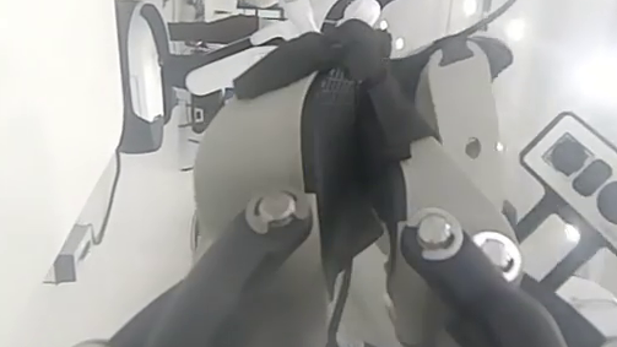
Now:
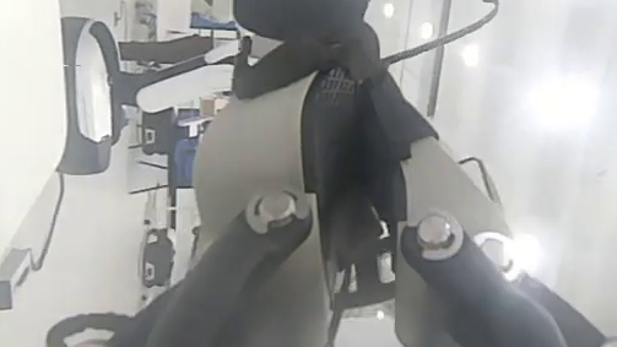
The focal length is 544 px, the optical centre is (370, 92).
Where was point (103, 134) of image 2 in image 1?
[156, 114]
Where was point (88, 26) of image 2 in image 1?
[139, 8]
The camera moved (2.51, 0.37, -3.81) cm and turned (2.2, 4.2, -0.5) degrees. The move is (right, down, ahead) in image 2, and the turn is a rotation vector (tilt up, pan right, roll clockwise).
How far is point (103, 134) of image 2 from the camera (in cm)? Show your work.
In image 1: (156, 114)
Lens distortion: small
Without the rotation = (156, 114) rotated by (-2.2, -4.2, 0.5) degrees = (108, 134)
Parallax in x = 108 - 103 = 5 px, too small to triangulate
Estimated depth ≈ 228.1 cm
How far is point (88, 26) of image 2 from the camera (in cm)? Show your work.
In image 1: (139, 8)
Lens distortion: small
Without the rotation = (139, 8) rotated by (-2.2, -4.2, 0.5) degrees = (92, 24)
Parallax in x = 92 - 88 = 4 px, too small to triangulate
Estimated depth ≈ 230.8 cm
